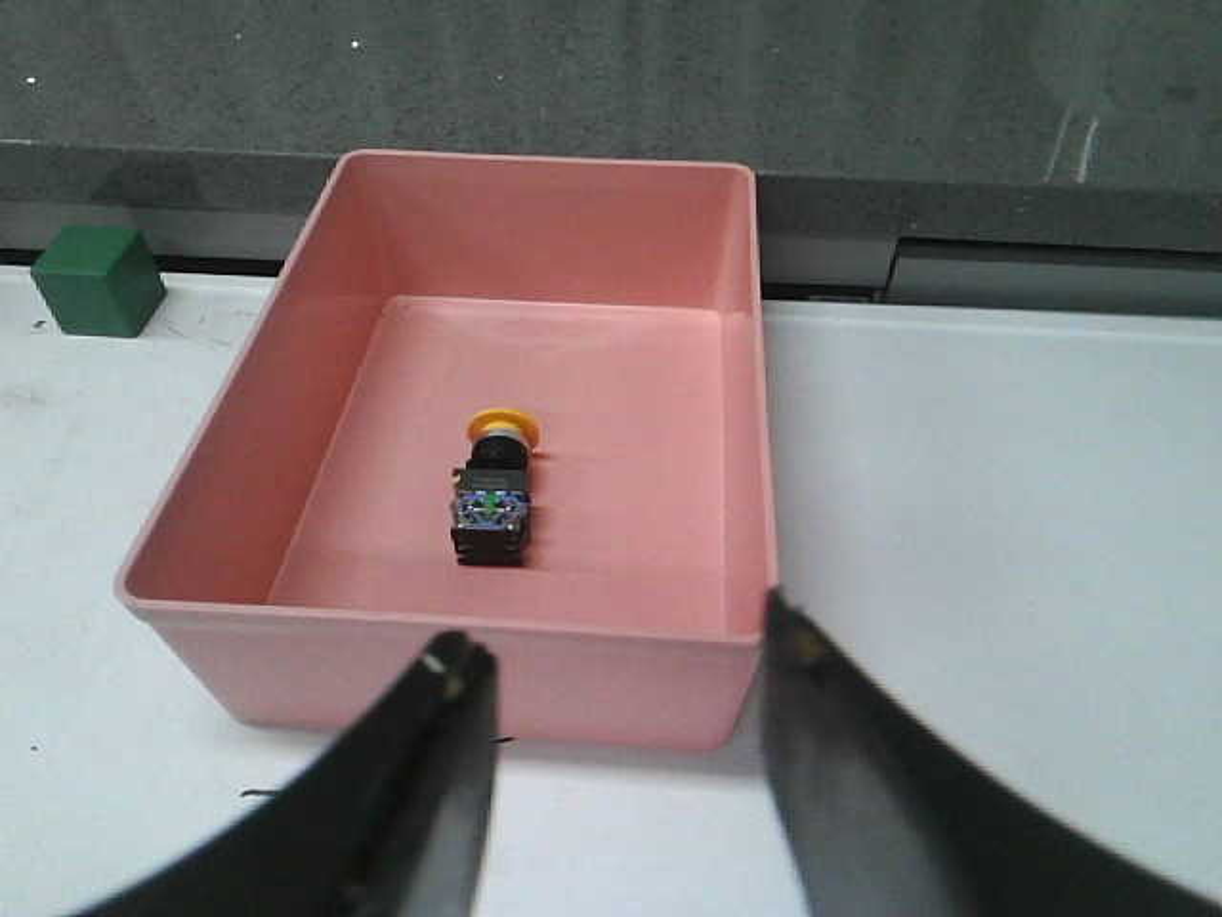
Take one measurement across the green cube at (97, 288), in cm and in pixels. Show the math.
True size ≈ 6.5 cm
Opposite edges: (95, 335), (101, 228)
Size in the image = √((101 − 95)² + (335 − 228)²) = 107 px
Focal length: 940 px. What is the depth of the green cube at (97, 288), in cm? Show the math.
Depth = focal length × true size / size in the image = 940 × 6.5 / 107 = 57.1 cm
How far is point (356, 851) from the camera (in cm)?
6.9
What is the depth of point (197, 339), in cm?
58.9
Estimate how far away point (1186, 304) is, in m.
0.600
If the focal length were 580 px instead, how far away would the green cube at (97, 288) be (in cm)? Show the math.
Depth = focal length × true size / size in the image = 580 × 6.5 / 107 = 35.2 cm
